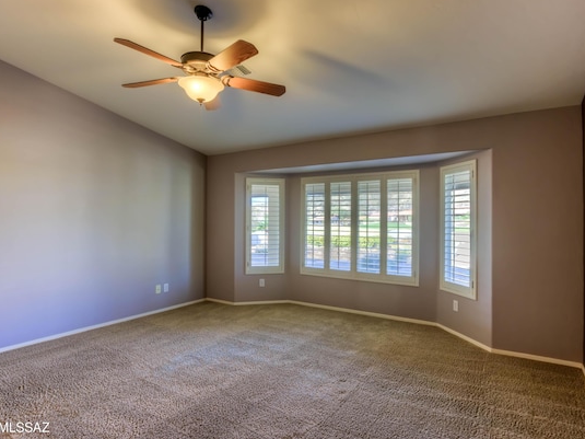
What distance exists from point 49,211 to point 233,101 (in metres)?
2.48

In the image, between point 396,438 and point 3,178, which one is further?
point 3,178

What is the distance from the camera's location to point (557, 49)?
234 cm

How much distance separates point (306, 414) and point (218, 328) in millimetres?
2163

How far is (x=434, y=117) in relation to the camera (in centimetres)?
361

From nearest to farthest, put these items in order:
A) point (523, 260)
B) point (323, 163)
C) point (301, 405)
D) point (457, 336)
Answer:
point (301, 405) < point (523, 260) < point (457, 336) < point (323, 163)

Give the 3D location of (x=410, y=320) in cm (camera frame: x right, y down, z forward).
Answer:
(161, 136, 444)

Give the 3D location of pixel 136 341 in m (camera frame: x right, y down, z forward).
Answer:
(-1.78, 1.39, 3.87)

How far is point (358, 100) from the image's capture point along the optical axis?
3.41 meters

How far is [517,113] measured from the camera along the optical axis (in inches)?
129

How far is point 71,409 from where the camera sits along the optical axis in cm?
248

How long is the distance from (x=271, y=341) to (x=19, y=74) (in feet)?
13.2

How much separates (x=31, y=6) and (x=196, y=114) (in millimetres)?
1815

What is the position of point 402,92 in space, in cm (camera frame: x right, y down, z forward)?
(108, -124, 317)

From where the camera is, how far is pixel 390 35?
2.39m

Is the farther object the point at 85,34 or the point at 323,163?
the point at 323,163

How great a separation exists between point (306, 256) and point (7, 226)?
373 cm

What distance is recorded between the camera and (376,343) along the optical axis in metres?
3.71

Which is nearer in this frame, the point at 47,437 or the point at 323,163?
the point at 47,437

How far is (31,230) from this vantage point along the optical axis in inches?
148

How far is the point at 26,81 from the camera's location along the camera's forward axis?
3.73 m

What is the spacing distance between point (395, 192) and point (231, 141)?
100 inches

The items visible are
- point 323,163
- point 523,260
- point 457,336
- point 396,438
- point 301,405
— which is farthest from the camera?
point 323,163
